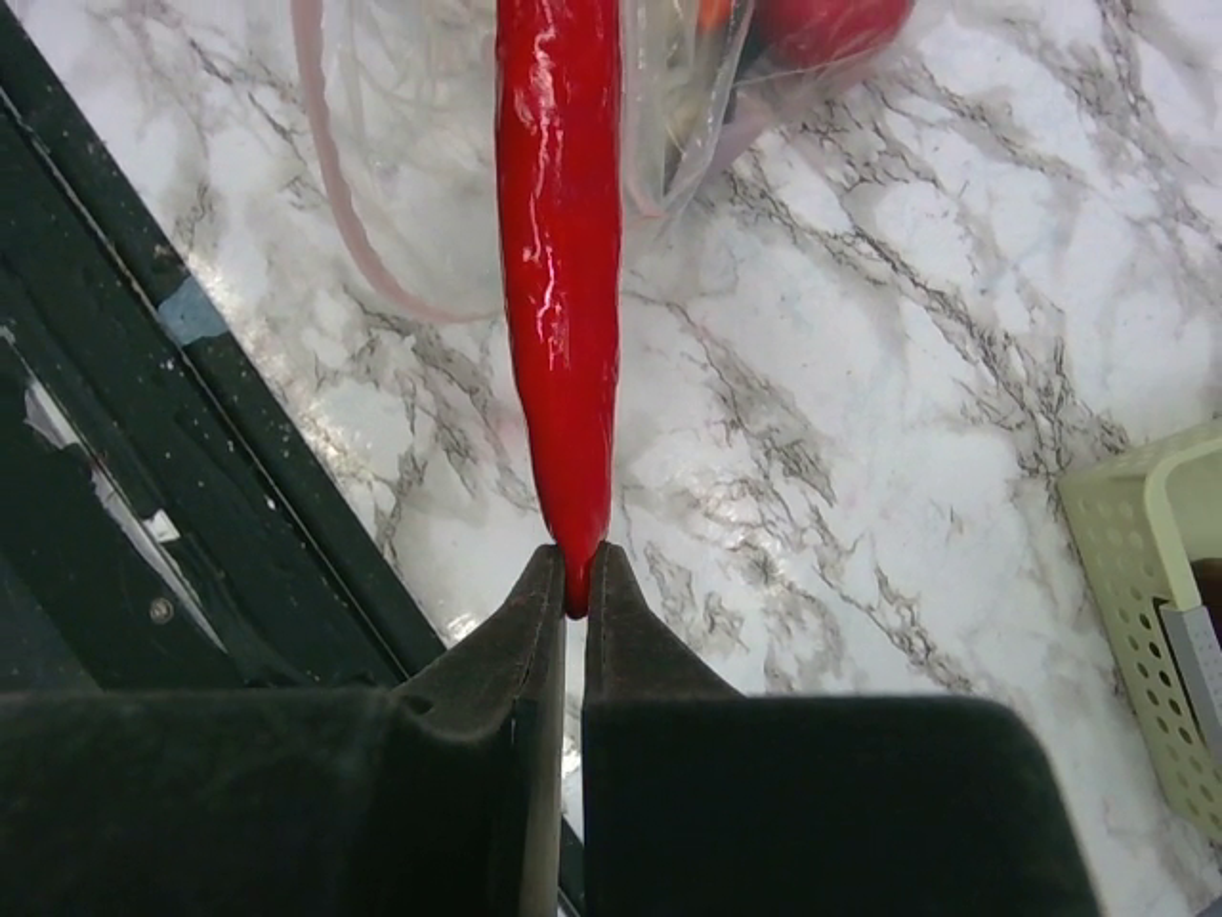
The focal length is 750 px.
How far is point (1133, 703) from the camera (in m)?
0.39
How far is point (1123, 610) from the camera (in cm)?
37.5
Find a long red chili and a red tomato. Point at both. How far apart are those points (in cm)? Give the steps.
Long red chili: pixel (558, 46), depth ≈ 16.2 cm
Red tomato: pixel (812, 33), depth ≈ 34.1 cm
Gap across the image ≈ 14.8 cm
Depth gap = 34.1 − 16.2 = 17.9 cm
Total distance = √(gap across the image² + depth gap²) = √(14.8² + 17.9²) = 23.2 cm
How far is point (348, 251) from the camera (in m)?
0.39
